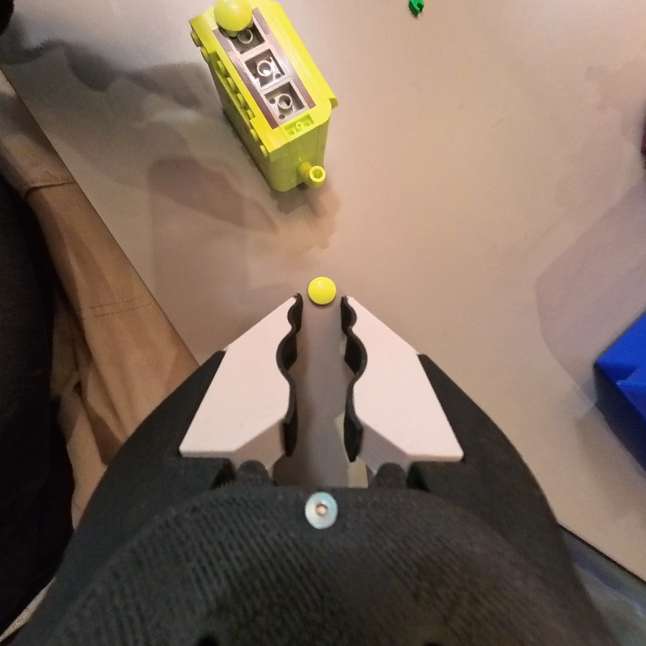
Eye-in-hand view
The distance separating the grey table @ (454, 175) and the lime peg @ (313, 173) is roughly 93mm.
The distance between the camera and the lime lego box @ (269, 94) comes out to 118mm.
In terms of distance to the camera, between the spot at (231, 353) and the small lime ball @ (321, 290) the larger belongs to the small lime ball @ (321, 290).
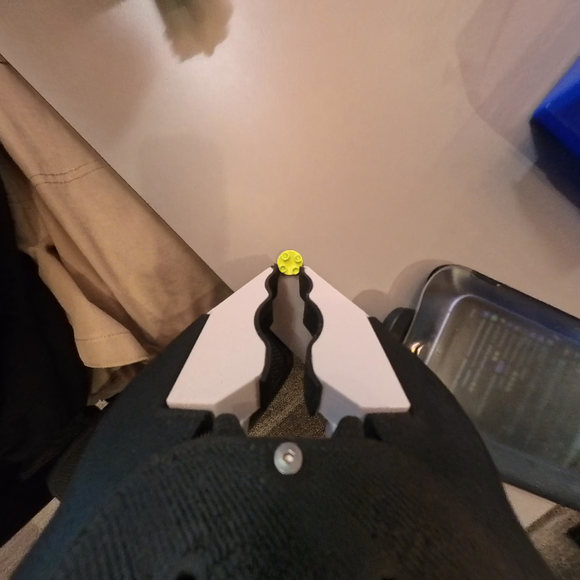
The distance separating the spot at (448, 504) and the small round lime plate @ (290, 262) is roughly 124mm.
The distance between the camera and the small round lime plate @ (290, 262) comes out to 151mm.
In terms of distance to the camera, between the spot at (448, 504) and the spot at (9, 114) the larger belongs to the spot at (9, 114).
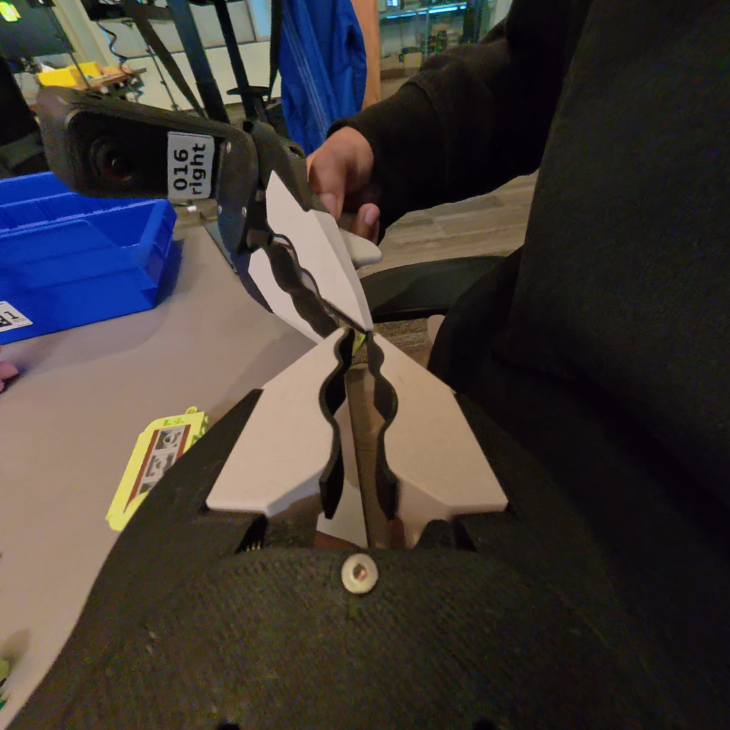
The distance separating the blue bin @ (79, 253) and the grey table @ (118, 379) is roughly 120mm.
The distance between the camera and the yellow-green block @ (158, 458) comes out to 174mm.
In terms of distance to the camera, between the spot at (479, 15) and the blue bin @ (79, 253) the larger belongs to the spot at (479, 15).
